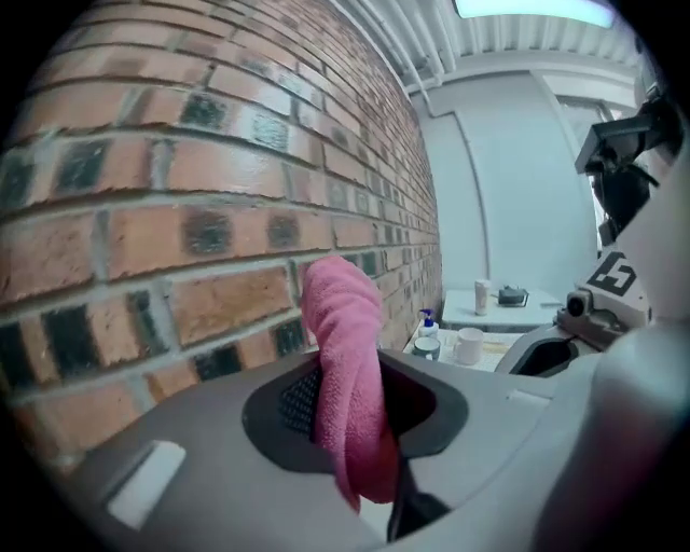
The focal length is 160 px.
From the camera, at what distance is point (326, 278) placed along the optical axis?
0.372ft

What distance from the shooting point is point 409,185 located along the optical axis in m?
0.563

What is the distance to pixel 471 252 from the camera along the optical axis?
1091 mm

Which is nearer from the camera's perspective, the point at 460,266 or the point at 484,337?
the point at 484,337

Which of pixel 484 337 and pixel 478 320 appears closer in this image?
pixel 484 337

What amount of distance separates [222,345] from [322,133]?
30.5 cm

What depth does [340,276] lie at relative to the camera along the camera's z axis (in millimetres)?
114

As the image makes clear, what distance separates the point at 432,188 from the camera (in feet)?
3.680

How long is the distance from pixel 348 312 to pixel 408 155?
30.98 inches

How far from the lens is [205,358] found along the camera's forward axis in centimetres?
10.1

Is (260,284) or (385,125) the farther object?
(385,125)

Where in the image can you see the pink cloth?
(346, 372)

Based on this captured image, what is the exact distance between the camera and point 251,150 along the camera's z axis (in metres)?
0.129

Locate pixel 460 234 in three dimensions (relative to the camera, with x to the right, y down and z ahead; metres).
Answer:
(0.912, -0.305, 1.120)

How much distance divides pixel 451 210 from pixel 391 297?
46.51 inches

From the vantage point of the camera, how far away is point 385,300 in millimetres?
368

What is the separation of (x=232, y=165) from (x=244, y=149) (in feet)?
0.079

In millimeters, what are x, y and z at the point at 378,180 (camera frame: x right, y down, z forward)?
(79, -220, 354)
